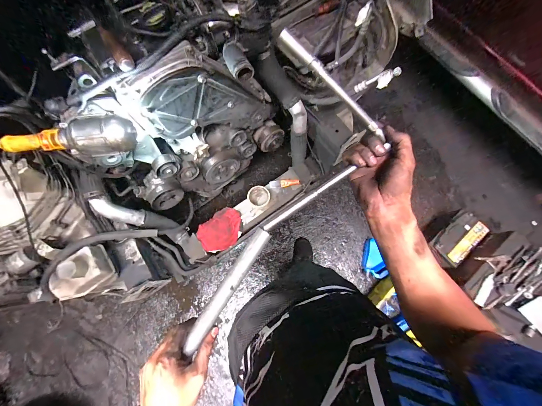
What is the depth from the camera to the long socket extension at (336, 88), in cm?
30.9
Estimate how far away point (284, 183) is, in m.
0.99
